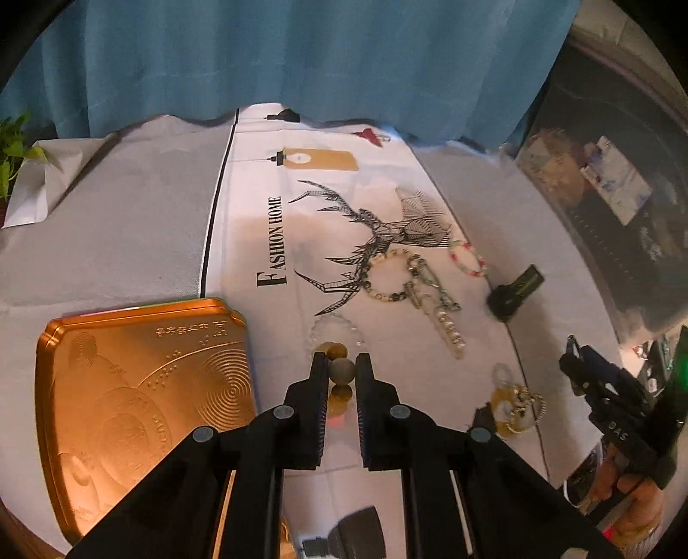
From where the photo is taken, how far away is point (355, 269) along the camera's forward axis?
0.26 m

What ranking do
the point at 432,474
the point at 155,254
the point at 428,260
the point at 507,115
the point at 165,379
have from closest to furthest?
the point at 432,474 → the point at 165,379 → the point at 155,254 → the point at 428,260 → the point at 507,115

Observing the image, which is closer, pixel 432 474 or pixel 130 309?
pixel 432 474

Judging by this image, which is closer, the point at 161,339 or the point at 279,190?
the point at 161,339

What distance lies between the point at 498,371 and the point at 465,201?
0.27m

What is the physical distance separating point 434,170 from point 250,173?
0.30 metres

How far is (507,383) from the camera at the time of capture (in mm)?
227

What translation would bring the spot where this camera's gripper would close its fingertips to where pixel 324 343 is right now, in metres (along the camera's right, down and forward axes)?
(-0.014, 0.008, 0.085)

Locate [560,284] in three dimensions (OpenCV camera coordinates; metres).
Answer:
(0.364, -0.013, 0.330)

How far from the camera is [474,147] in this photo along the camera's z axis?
19.81 inches

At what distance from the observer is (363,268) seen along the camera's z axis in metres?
0.26

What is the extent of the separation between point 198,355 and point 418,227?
279 mm

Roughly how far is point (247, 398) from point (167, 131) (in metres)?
0.48

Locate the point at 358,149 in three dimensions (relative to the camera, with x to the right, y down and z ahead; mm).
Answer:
(27, -233, 388)

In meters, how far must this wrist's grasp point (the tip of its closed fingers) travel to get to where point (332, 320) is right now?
0.10

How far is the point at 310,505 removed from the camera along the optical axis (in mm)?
148

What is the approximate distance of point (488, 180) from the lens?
1.430ft

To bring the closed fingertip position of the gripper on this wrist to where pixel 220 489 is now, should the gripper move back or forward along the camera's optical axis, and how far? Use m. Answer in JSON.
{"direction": "back", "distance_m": 0.082}

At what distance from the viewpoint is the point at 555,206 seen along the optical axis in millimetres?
445

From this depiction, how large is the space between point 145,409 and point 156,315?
0.270 ft

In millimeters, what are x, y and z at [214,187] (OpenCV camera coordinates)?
(-160, -132, 287)

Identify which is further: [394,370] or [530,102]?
[530,102]

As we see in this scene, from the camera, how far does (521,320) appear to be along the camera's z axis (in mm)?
273

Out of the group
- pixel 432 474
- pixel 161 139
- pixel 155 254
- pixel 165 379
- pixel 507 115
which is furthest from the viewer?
pixel 507 115

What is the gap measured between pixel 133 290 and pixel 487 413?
366 millimetres

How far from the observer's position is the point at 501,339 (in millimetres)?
253

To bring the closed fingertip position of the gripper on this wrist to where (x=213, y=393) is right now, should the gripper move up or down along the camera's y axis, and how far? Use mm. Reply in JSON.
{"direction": "down", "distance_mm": 43}
